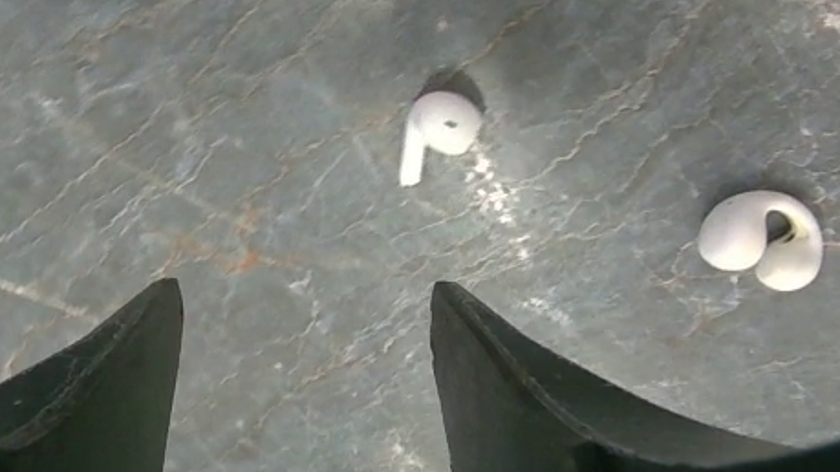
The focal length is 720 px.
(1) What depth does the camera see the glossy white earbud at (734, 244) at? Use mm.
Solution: approx. 172 mm
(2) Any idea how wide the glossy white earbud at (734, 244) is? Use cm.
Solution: approx. 2 cm
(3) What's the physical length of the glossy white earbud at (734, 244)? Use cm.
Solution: approx. 3 cm
